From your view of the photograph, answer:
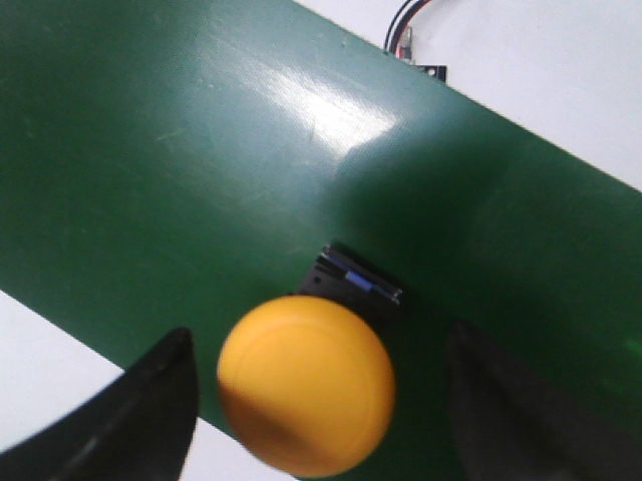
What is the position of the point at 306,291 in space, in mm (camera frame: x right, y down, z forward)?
(-4, 21, 169)

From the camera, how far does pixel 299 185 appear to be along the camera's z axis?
174 mm

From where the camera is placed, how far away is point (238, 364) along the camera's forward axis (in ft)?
0.382

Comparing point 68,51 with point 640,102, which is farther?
point 640,102

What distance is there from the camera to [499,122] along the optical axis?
162 millimetres

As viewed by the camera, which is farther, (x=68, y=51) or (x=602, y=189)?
(x=68, y=51)

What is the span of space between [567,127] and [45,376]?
0.295 metres

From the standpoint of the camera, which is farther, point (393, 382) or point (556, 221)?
point (556, 221)

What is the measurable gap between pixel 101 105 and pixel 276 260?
85 millimetres

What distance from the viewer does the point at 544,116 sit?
0.729 ft

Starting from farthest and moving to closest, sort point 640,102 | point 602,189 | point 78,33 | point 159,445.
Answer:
point 640,102, point 78,33, point 602,189, point 159,445

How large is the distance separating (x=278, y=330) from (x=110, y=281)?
0.100m

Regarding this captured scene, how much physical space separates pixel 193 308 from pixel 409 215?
0.086 meters

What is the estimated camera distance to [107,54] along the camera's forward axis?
0.180 metres

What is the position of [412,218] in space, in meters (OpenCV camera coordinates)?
(0.032, -0.003, 0.169)

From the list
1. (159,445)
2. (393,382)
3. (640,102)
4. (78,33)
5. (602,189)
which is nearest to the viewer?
(159,445)

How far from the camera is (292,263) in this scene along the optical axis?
0.177m

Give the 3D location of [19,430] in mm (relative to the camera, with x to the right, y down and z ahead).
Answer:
(-169, 114, 281)

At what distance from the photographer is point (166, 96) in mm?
178

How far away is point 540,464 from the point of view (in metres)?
0.071

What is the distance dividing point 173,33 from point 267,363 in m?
0.124

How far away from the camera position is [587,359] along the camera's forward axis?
0.543 feet

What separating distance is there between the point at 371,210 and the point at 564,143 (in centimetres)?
10.9
